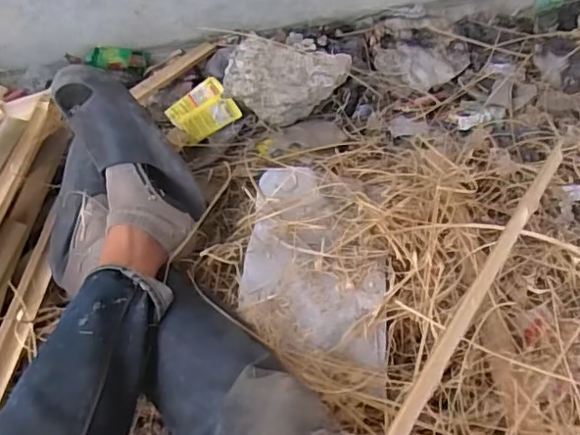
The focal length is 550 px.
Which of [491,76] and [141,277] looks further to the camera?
[491,76]

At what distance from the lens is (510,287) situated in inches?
30.69

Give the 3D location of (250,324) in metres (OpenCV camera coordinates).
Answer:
(-0.049, 0.133, 0.682)

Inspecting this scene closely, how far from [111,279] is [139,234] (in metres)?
0.08

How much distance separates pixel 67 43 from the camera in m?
1.09

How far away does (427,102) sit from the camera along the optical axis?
1084 mm

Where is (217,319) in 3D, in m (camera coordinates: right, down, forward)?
(-0.085, 0.119, 0.642)

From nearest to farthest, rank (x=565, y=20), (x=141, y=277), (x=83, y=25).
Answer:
(x=141, y=277)
(x=83, y=25)
(x=565, y=20)

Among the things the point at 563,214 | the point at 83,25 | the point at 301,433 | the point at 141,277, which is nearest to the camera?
the point at 301,433

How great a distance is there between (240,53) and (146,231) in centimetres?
46.7

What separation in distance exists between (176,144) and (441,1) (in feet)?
2.21

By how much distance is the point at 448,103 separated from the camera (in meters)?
1.09

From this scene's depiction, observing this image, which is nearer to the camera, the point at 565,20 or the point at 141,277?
the point at 141,277

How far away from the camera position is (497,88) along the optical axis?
111.0cm

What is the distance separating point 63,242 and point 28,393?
33.3 centimetres

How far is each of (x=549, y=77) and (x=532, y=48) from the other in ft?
0.30

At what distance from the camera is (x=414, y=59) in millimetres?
1099

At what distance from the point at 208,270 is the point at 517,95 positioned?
0.72 m

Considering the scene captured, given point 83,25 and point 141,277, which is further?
point 83,25

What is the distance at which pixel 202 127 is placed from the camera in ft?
3.45

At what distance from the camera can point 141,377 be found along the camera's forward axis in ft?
1.99

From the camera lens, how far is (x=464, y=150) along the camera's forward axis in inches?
39.16

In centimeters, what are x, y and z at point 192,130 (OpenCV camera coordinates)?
(-18.5, -16.5, 104.6)
